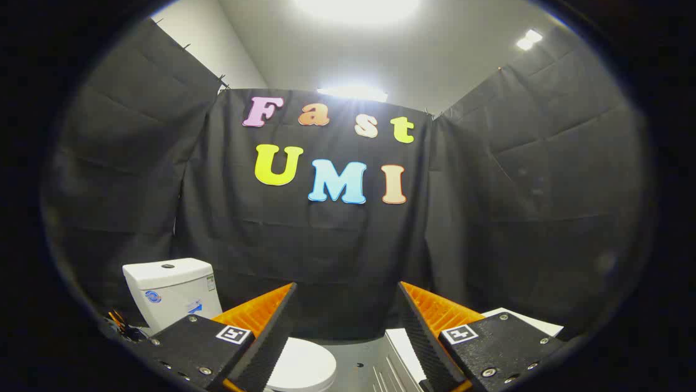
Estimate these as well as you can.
The 3D distance between the spot at pixel (x=187, y=244) and the spot at pixel (x=232, y=304) comes to 51.6 cm.
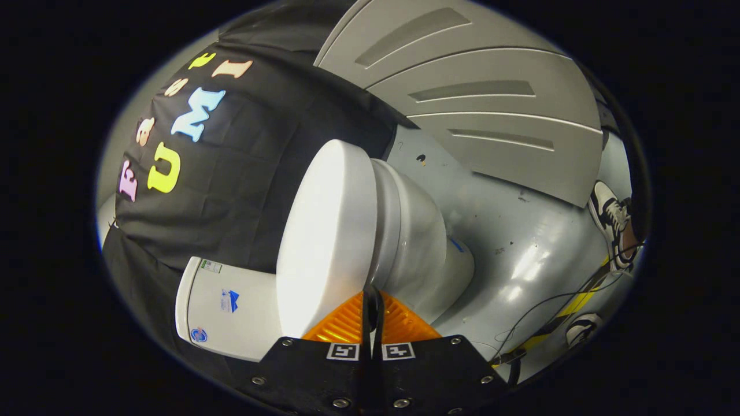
The 3D distance between the spot at pixel (x=474, y=127) and the spot at pixel (x=521, y=266) comes to 35.7 cm.
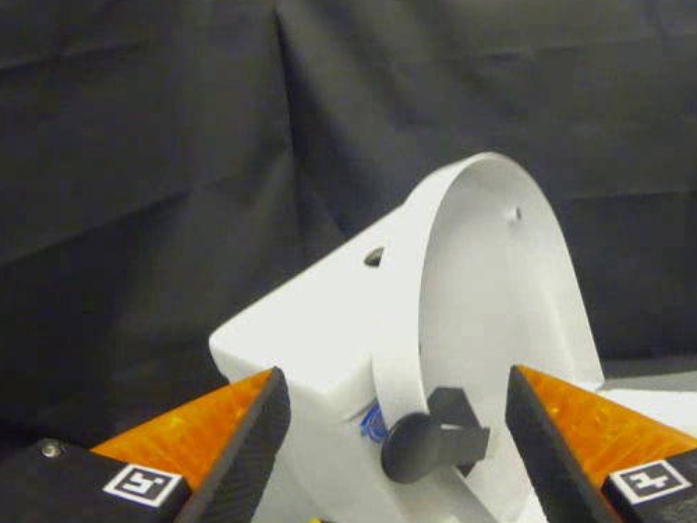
The 3D distance between the spot at pixel (x=126, y=267) and the spot at pixel (x=477, y=134) comes to 83.1 cm.
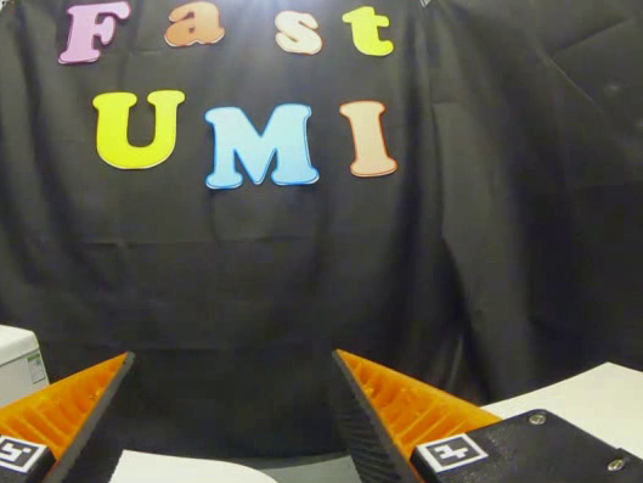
The 3D distance between the spot at pixel (x=413, y=77) and the spot at pixel (x=322, y=299) comes to 93.6 cm.
